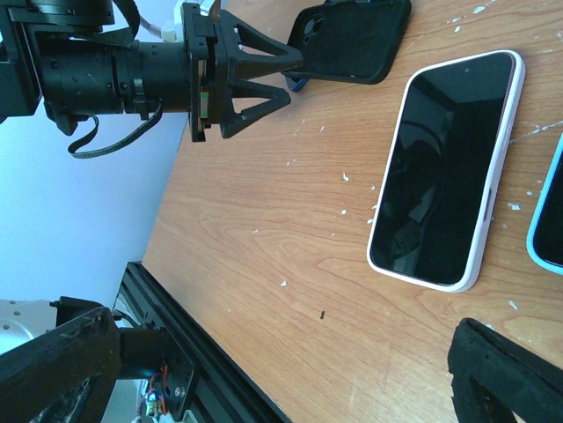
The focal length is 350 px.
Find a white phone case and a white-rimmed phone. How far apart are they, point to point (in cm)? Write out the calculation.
White phone case: pixel (468, 279), depth: about 19.0 cm
White-rimmed phone: pixel (458, 107), depth: about 21.9 cm
Offset across the image: about 10.5 cm
Depth offset = 21.9 - 19.0 = 2.9 cm
Distance = sqrt(offset across the image^2 + depth offset^2) = sqrt(10.5^2 + 2.9^2) = 10.9 cm
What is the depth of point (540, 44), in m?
0.204
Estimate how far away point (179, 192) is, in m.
0.602
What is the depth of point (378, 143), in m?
0.281
